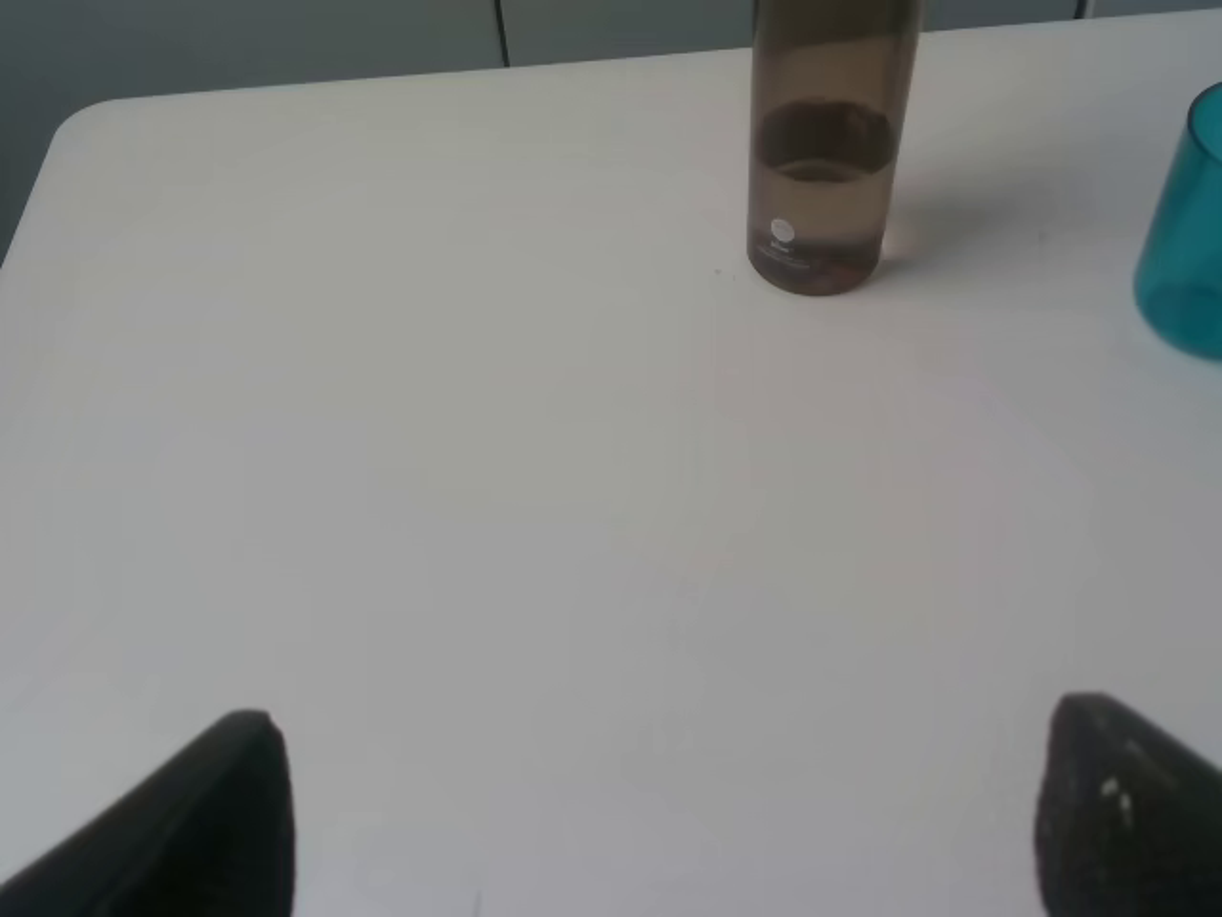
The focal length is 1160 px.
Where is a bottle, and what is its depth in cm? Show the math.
Position in the image: (833, 58)
Opposite edges: (752, 143), (897, 149)
Span in the image = √((897 - 752)² + (149 - 143)²) = 145 px
True span ≈ 5.6 cm
Distance = focal length × true span / span in the image = 1160 × 5.6 / 145 = 44.8 cm
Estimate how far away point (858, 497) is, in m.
0.434
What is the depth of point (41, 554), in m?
0.434
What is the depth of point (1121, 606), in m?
0.400
